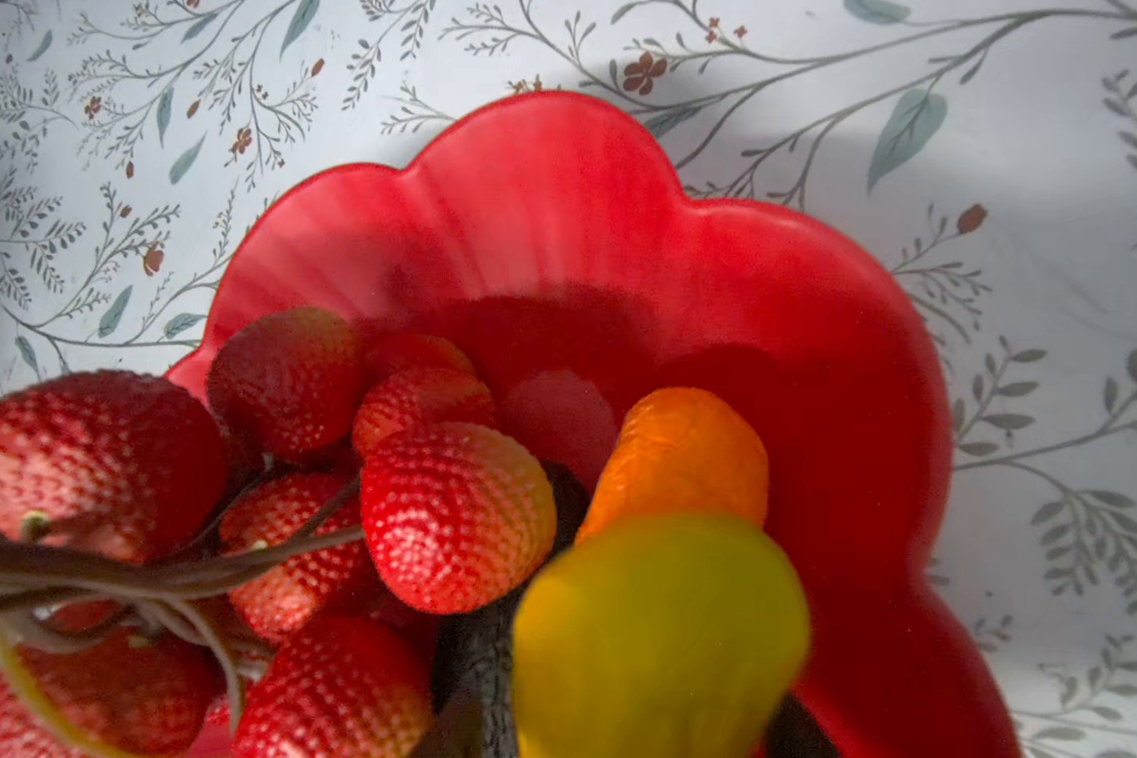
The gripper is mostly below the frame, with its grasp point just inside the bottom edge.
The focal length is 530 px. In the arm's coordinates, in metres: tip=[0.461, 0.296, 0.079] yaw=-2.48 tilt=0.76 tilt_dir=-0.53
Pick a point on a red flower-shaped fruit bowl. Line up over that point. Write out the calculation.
Red flower-shaped fruit bowl: at (534, 246)
Going straight down, the gripper lands at: (621, 721)
Error right in the picture ≈ -0.037 m
Error up in the picture ≈ 0.111 m
Picture right, in the arm's axes = (cos(yaw), sin(yaw)) = (cos(-2.48), sin(-2.48)) = (-0.789, -0.614)
Picture up, in the arm's axes = (-sin(yaw), cos(yaw)) = (0.614, -0.789)
Move = error right × picture right + error up × picture up = -0.037 × (-0.789, -0.614) + 0.111 × (0.614, -0.789) = (0.097, -0.065) m
New position = tip + move = (0.461, 0.296) + (0.097, -0.065) = (0.558, 0.231) m
Length of the move = √(0.097² + (-0.065)²) = 0.117 m
Already lined up (within 0.02 m)? 0.117 ≥ 0.02, so no
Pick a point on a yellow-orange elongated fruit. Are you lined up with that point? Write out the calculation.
Yellow-orange elongated fruit: at (661, 621)
Going straight down, the gripper lands at: (621, 721)
Error right in the picture ≈ 0.011 m
Error up in the picture ≈ 0.018 m
Picture right, in the arm's axes = (cos(yaw), sin(yaw)) = (cos(-2.48), sin(-2.48)) = (-0.789, -0.614)
Picture up, in the arm's axes = (-sin(yaw), cos(yaw)) = (0.614, -0.789)
Move = error right × picture right + error up × picture up = 0.011 × (-0.789, -0.614) + 0.018 × (0.614, -0.789) = (0.002, -0.021) m
New position = tip + move = (0.461, 0.296) + (0.002, -0.021) = (0.463, 0.275) m
Length of the move = √(0.002² + (-0.021)²) = 0.021 m
Lined up (within 0.02 m)? 0.021 ≥ 0.02, so no
